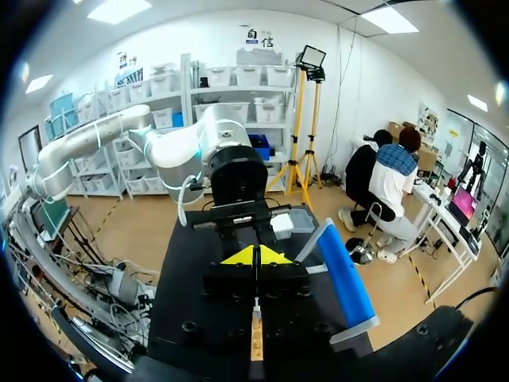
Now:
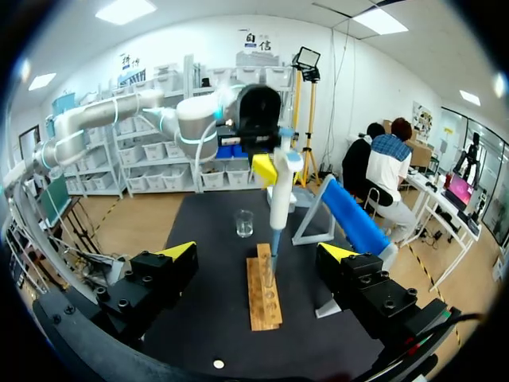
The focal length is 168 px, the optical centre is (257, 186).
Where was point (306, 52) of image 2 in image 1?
[311, 51]
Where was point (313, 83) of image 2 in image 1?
[318, 83]
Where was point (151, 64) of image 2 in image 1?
[148, 63]
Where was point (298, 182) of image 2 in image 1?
[299, 185]
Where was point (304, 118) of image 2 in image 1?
[307, 120]
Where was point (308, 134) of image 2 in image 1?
[311, 136]
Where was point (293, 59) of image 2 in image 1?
[297, 58]
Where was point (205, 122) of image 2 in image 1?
[185, 168]
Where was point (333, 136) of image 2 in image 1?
[337, 137]
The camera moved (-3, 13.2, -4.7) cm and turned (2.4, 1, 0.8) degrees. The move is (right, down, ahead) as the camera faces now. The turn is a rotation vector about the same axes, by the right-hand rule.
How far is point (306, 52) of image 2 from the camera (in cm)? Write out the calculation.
Match in image 1: (311, 51)
Lens distortion: too large to triangulate
Estimated depth ≈ 123.3 cm
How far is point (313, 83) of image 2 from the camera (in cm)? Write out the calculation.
Match in image 1: (318, 83)
Lens distortion: too large to triangulate
Estimated depth ≈ 169.5 cm
